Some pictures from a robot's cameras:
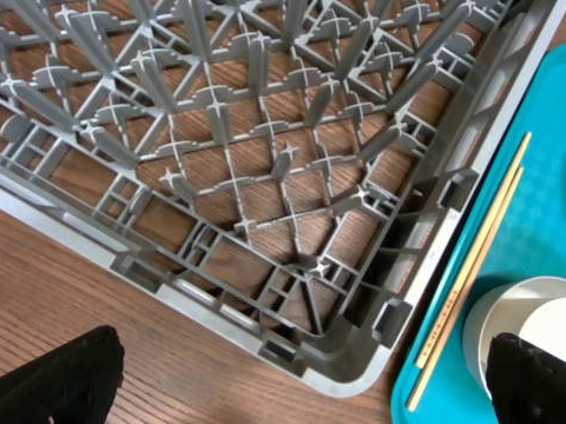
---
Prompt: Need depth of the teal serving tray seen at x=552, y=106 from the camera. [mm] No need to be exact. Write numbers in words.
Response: three hundred fifty-three millimetres

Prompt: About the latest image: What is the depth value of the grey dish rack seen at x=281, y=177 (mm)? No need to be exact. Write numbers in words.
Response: three hundred four millimetres

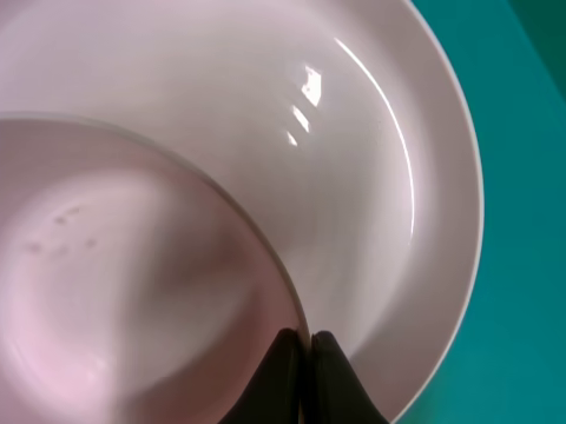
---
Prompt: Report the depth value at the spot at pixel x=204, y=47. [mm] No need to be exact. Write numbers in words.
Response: one hundred twenty-four millimetres

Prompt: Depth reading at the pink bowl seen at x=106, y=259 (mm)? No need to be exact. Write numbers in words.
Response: one hundred thirty-one millimetres

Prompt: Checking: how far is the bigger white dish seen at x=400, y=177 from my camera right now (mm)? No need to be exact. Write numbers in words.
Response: one hundred twenty-five millimetres

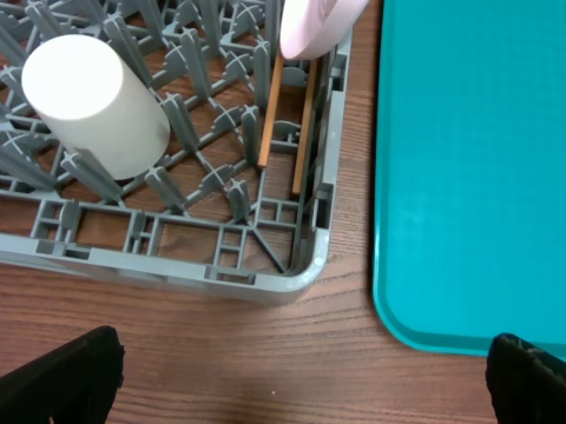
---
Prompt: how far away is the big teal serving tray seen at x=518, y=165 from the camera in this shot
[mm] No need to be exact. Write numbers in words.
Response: three hundred fifty-six millimetres

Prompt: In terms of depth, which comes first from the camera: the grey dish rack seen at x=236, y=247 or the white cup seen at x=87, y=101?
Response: the white cup

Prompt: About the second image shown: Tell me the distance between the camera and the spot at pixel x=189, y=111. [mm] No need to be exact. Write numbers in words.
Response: one hundred twenty-eight millimetres

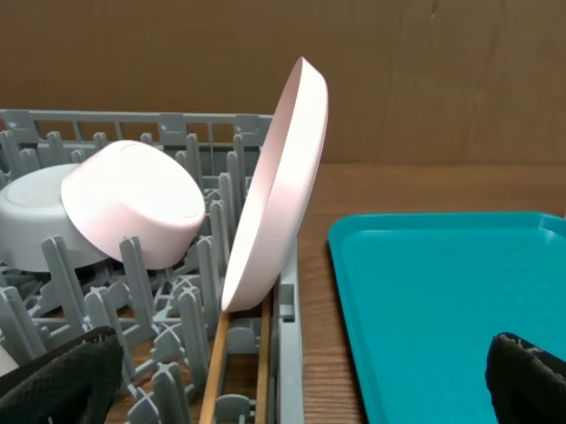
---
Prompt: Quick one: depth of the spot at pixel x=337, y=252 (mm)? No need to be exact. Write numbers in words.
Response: three hundred eighty-nine millimetres

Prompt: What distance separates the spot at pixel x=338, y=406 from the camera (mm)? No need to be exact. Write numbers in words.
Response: two hundred fifty-eight millimetres

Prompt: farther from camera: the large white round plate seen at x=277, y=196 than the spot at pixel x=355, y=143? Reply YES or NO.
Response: NO

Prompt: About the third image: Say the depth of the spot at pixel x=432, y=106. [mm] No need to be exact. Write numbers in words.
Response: three hundred sixty-seven millimetres

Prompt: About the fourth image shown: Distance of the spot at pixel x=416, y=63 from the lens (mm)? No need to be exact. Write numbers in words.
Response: five hundred thirty-nine millimetres

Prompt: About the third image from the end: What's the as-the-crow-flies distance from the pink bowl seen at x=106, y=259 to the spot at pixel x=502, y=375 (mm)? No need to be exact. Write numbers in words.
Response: one hundred forty-eight millimetres

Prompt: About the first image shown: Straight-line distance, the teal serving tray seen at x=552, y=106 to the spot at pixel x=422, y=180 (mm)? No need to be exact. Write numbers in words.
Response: one hundred seventy-seven millimetres

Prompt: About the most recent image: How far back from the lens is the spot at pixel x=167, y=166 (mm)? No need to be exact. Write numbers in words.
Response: three hundred fifty millimetres

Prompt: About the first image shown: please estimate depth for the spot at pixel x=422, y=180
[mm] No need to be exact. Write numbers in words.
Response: two hundred ninety-nine millimetres

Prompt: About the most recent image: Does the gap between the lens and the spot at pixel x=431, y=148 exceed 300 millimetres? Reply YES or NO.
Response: YES

